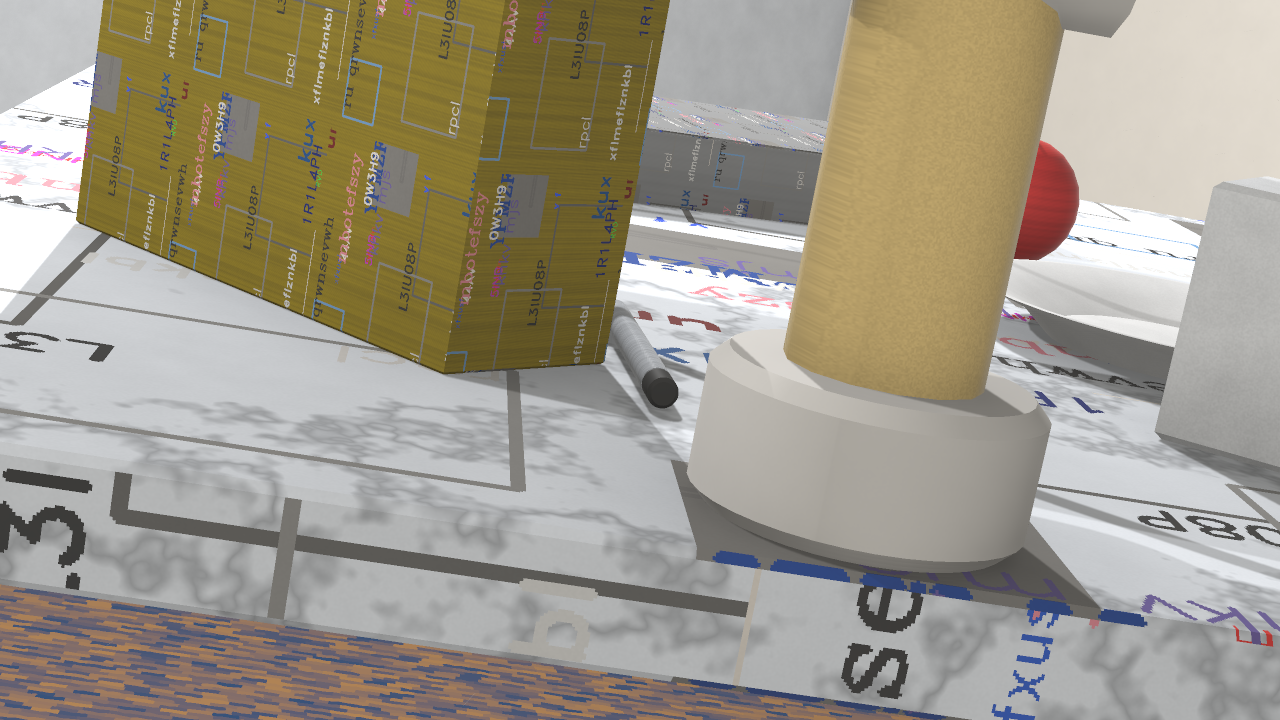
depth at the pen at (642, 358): 58 cm
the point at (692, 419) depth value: 55 cm
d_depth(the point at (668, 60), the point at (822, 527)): 385 cm
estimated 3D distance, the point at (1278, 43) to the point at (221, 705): 226 cm
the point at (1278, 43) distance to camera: 364 cm
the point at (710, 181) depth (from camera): 92 cm
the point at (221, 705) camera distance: 222 cm
